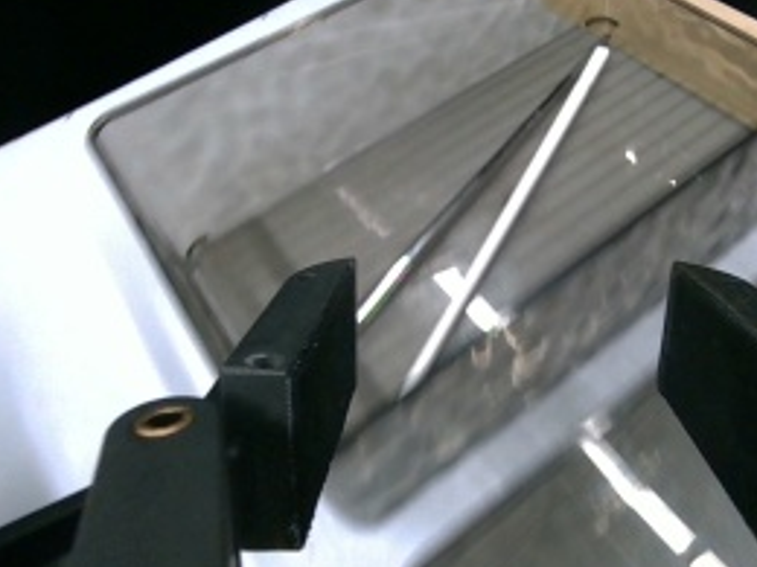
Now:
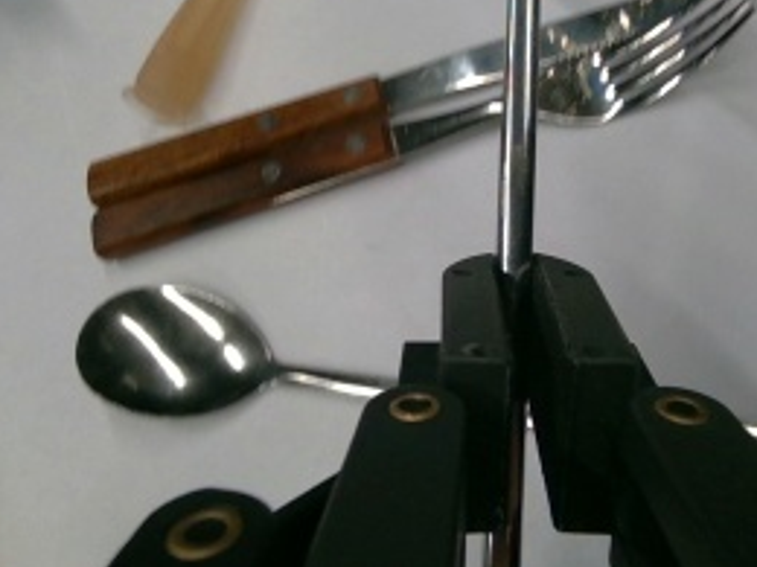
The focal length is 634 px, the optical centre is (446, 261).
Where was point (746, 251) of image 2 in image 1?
out of view
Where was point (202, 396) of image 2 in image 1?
out of view
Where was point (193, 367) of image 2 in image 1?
out of view
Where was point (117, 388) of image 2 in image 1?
out of view
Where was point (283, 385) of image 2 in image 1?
out of view
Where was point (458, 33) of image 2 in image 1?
out of view
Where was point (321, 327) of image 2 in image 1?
out of view
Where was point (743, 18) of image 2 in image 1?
out of view
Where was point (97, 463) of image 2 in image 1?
out of view
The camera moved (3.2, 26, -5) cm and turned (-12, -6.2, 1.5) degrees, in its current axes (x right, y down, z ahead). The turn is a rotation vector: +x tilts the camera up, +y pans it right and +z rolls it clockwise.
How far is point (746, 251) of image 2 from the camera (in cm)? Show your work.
Same point in image 1: out of view, so can't triangulate
Estimated depth ~ 15.7 cm
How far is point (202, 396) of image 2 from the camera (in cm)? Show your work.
Same point in image 1: out of view, so can't triangulate
Estimated depth ~ 16.6 cm
